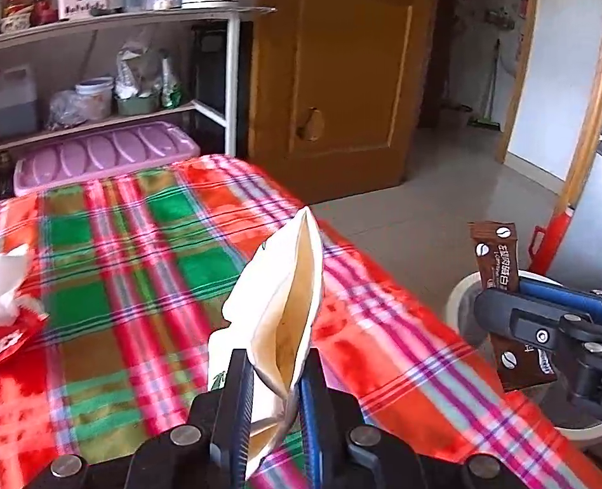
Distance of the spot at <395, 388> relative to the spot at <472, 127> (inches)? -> 132.9 inches
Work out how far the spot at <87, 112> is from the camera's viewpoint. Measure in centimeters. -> 101.0 centimeters
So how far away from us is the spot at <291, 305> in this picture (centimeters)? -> 12.1 centimeters
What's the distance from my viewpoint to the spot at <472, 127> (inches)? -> 120.9 inches
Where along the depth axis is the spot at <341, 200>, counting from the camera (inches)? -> 62.2 inches
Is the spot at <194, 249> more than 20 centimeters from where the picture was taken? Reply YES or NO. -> YES
